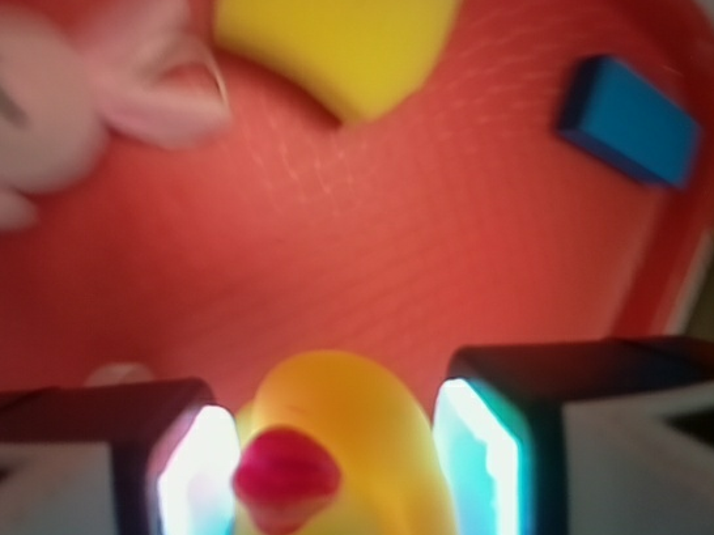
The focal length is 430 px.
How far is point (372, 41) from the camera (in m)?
0.101
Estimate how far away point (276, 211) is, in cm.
13.4
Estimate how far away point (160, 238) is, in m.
0.126
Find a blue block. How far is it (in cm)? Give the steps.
Pixel: (619, 118)
Opposite edges: (609, 164), (654, 86)
Size in the image = √((654 - 609)² + (164 - 86)²) = 90 px
Actual size ≈ 3.2 cm
Depth = focal length · actual size / size in the image = 430 · 3.2 / 90 = 15.3 cm
